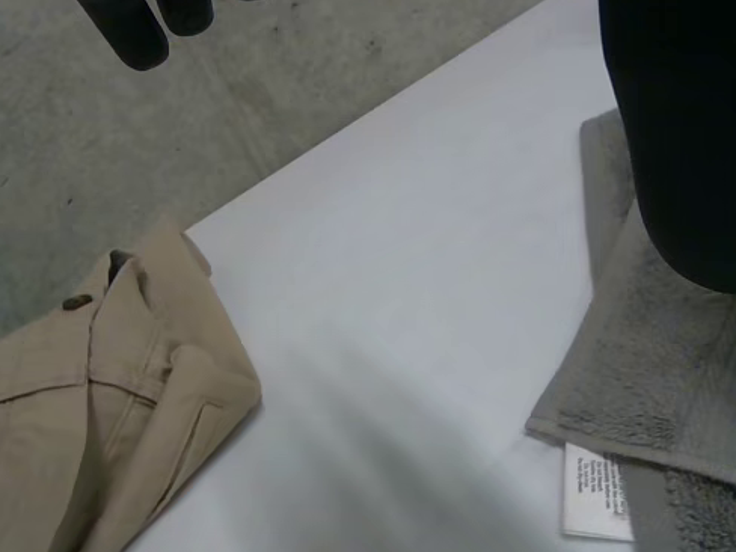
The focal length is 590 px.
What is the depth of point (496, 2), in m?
0.879
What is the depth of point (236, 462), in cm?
32.4
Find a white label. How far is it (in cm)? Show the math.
Location: (596, 493)
Opposite edges: (563, 491), (625, 493)
Size in the image = √((625 − 563)² + (493 − 491)²) = 62 px
Real size ≈ 2.2 cm
Depth = focal length × real size ÷ size in the image = 590 × 2.2 ÷ 62 = 20.9 cm
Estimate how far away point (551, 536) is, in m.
0.220
